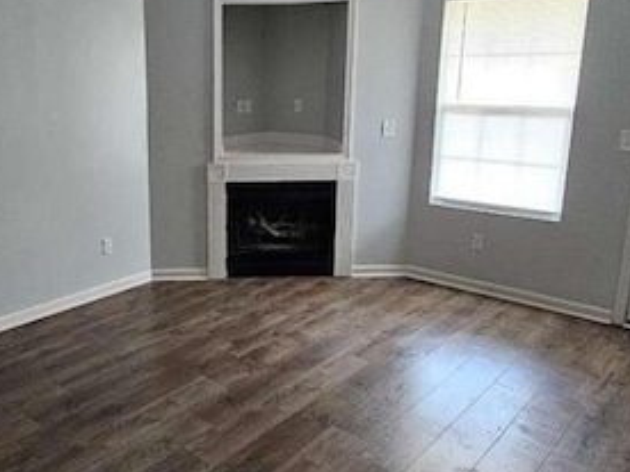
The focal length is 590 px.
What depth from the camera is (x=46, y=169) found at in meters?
3.53

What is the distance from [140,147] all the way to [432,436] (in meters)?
2.74

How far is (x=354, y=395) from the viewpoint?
301cm

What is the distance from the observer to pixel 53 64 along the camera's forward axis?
3.43 m

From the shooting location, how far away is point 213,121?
4271 millimetres

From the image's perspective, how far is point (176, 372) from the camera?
3.08m

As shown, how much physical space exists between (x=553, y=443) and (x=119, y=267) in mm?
2906

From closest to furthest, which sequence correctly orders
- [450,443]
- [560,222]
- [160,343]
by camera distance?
1. [450,443]
2. [160,343]
3. [560,222]

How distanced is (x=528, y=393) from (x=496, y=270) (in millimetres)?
1441

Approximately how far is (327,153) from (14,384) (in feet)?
9.32

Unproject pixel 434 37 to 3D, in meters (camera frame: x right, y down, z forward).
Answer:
(0.80, -1.43, 4.43)

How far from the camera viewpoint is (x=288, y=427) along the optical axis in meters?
2.69

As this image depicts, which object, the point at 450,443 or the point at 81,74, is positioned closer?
the point at 450,443

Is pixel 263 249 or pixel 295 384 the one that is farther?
pixel 263 249

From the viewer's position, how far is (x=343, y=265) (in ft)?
15.7

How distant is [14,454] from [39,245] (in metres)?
1.65

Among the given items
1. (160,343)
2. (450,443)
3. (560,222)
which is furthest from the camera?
(560,222)

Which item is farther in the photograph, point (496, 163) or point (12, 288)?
point (496, 163)

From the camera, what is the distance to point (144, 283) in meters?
4.39

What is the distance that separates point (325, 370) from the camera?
3.23 metres

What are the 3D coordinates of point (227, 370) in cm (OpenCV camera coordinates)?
(-50, 72, 315)

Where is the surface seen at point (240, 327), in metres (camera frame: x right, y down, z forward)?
(-0.51, 0.58, 3.72)

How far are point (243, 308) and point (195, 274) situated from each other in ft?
2.40
